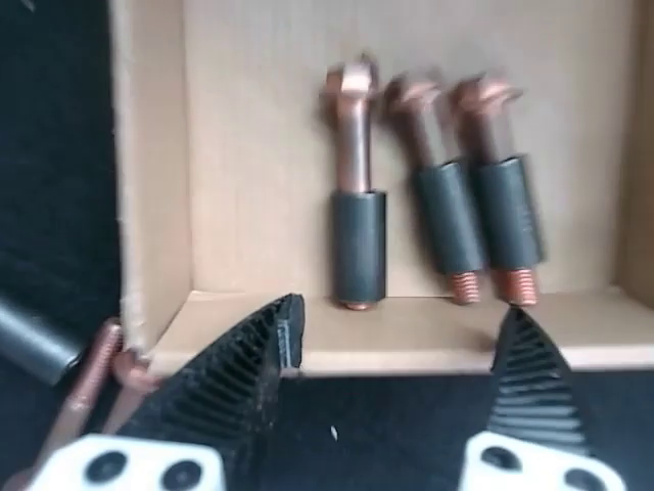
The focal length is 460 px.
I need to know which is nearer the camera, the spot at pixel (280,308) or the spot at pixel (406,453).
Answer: The spot at pixel (280,308), I think.
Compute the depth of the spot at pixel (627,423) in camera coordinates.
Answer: Somewhere near 0.186 metres.
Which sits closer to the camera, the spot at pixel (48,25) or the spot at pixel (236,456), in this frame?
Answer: The spot at pixel (236,456) is closest.
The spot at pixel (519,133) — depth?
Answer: Somewhere near 0.166 metres.
